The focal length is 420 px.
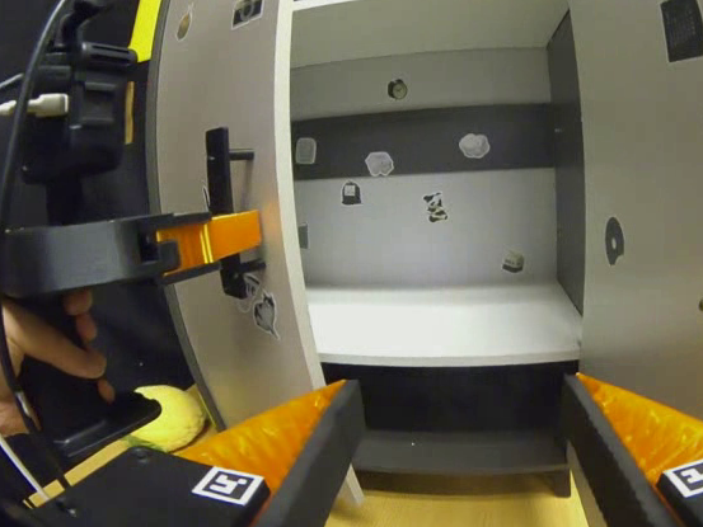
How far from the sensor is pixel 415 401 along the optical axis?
63.6cm

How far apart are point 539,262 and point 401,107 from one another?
374 mm

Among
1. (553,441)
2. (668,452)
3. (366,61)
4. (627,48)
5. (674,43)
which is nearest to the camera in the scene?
(668,452)

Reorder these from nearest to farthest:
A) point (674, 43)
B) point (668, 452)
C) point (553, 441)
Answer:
1. point (668, 452)
2. point (674, 43)
3. point (553, 441)

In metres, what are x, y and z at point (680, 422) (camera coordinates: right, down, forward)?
(0.091, 0.060, 0.083)

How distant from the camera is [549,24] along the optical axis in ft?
1.329

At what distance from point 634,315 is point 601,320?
8.0 cm

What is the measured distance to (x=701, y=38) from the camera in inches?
3.85

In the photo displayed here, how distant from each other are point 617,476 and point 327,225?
66.5cm

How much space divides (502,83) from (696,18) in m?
0.504

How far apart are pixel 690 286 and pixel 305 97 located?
26.22 inches

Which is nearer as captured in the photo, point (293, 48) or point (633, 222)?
point (633, 222)

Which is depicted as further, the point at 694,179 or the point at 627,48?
the point at 627,48

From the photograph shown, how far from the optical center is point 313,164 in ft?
2.265

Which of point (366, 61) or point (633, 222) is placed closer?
point (633, 222)

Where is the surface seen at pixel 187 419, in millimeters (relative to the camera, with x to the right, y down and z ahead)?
(-343, 356, 713)

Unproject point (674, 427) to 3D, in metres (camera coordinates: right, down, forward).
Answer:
(0.087, 0.061, 0.083)

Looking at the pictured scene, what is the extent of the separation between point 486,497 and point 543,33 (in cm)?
80.4

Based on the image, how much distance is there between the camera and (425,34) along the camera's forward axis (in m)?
0.483

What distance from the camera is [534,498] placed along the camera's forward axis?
480 mm

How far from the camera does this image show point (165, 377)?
3.388 feet

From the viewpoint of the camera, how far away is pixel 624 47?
0.601ft

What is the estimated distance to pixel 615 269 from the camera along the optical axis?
26.0cm
